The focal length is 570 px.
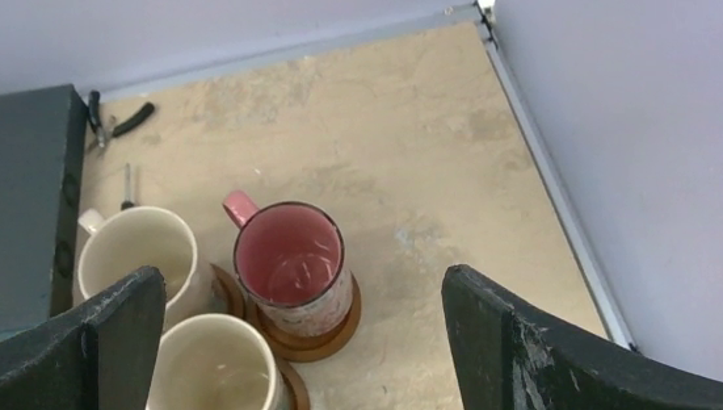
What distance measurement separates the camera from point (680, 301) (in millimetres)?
476

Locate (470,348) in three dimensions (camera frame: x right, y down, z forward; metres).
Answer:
(0.024, 0.032, 0.129)

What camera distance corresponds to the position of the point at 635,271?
53.0 centimetres

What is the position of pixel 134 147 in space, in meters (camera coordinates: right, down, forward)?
(-0.262, -0.066, 0.636)

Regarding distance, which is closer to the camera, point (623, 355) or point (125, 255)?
point (623, 355)

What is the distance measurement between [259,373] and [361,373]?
0.09 metres

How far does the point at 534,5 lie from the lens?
0.62 meters

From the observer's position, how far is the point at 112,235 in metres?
0.44

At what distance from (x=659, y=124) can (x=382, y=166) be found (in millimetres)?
261

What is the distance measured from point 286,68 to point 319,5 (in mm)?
81

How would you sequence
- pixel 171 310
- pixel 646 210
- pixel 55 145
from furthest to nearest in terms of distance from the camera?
pixel 55 145 > pixel 646 210 > pixel 171 310

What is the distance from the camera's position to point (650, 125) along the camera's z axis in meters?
0.47

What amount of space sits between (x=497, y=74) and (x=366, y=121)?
162 mm

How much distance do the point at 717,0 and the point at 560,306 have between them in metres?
0.28

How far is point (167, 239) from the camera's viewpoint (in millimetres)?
458

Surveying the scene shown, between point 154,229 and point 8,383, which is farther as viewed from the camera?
point 154,229

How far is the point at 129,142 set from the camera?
64.1 centimetres

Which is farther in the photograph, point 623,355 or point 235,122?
point 235,122

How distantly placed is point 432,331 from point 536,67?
0.32 meters

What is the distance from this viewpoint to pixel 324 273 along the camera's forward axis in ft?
1.61

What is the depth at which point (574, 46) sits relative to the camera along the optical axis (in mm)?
562

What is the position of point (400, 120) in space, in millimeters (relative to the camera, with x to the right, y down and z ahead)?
(42, -94, 643)

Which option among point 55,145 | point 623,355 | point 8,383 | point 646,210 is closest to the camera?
point 8,383
